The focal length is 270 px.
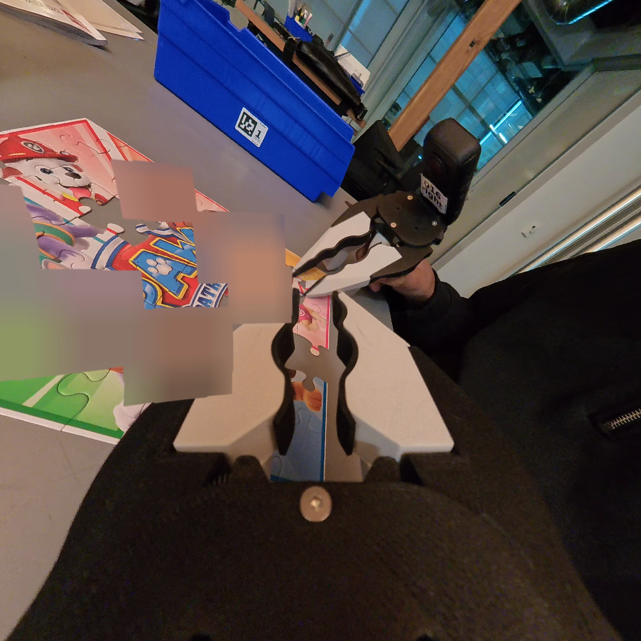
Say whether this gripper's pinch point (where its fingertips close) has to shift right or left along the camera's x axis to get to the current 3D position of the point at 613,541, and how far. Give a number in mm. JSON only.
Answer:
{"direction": "right", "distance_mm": 193}

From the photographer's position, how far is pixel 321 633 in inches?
1.46

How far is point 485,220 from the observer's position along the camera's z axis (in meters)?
2.93

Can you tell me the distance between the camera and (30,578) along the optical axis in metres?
0.08

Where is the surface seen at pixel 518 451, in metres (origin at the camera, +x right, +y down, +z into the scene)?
(0.170, 0.112, 0.230)

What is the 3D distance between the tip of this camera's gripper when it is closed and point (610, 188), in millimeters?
3454

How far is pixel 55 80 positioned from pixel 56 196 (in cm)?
16.2

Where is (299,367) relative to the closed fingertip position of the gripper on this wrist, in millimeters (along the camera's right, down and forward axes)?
(-16, 51, 56)

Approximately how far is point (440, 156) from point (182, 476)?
0.26 m

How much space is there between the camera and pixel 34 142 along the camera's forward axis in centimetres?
18.3

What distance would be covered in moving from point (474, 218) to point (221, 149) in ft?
11.41

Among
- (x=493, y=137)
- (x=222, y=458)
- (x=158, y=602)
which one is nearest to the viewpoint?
(x=158, y=602)

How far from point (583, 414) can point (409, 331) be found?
8.36 inches

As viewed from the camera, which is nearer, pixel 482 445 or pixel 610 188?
pixel 482 445

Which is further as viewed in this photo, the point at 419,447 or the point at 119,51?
the point at 119,51

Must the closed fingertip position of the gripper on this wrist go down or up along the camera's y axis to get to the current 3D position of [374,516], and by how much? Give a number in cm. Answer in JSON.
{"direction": "down", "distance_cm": 5.0}

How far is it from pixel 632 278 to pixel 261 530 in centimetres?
38.1

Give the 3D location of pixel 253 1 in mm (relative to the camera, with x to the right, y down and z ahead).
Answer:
(-1082, -5160, 4346)

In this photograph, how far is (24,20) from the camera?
262 millimetres

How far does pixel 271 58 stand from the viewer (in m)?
0.47

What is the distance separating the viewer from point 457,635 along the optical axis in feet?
0.12

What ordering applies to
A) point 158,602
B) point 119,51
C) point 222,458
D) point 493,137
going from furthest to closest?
1. point 493,137
2. point 119,51
3. point 222,458
4. point 158,602

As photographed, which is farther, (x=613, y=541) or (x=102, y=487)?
(x=613, y=541)

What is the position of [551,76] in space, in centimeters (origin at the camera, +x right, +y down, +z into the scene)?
(306.2, -323.9, 356.6)

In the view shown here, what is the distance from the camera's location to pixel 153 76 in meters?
0.37

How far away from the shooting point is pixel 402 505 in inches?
1.97

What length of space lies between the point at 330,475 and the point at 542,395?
21.4 centimetres
